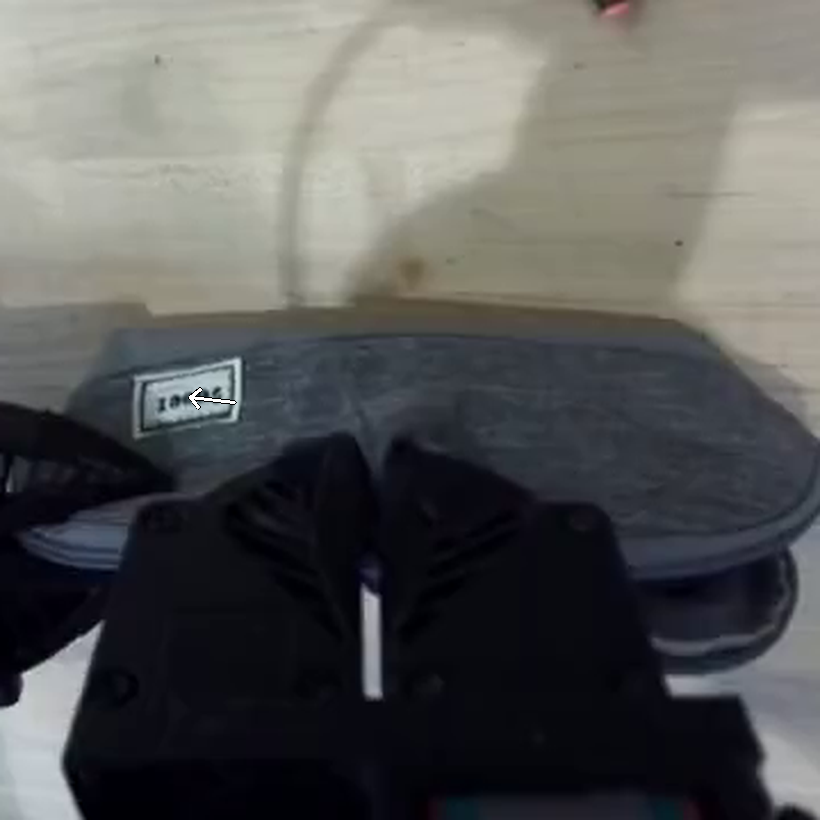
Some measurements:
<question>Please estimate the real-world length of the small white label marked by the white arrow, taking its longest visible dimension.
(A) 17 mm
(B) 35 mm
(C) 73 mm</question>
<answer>B</answer>
